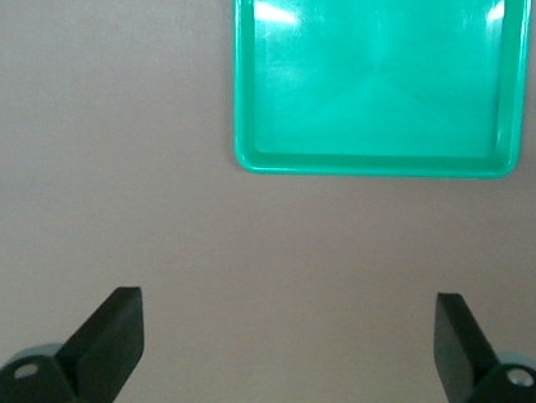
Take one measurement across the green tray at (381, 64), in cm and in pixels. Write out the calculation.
Real span ≈ 33.6 cm
Opposite edges: (235, 62), (525, 68)
Apparent span = √((525 − 235)² + (68 − 62)²) = 290 px
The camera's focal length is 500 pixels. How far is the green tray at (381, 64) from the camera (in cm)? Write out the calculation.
Depth = focal length × real span ÷ apparent span = 500 × 33.6 ÷ 290 = 57.9 cm
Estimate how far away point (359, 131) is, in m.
0.609
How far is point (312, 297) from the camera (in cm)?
64.9
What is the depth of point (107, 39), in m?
0.594
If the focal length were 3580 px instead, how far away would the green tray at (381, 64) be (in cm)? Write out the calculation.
Depth = focal length × real span ÷ apparent span = 3580 × 33.6 ÷ 290 = 414.8 cm
